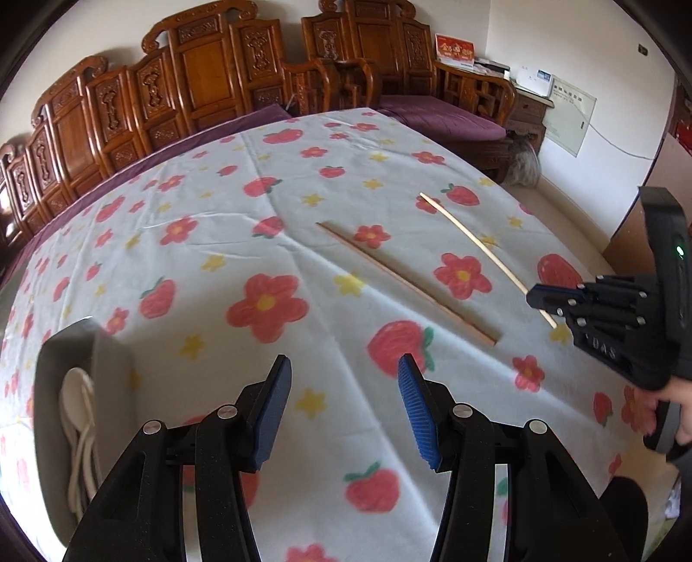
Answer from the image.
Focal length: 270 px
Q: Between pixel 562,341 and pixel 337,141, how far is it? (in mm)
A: Just about 441mm.
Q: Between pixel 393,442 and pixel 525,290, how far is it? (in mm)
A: Just about 189mm.
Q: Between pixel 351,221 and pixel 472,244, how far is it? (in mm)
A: Just about 133mm.
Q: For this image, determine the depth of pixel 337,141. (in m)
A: About 0.411m.
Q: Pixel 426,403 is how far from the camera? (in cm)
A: Around 8.4cm.
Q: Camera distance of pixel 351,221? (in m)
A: Estimated at 0.279m.
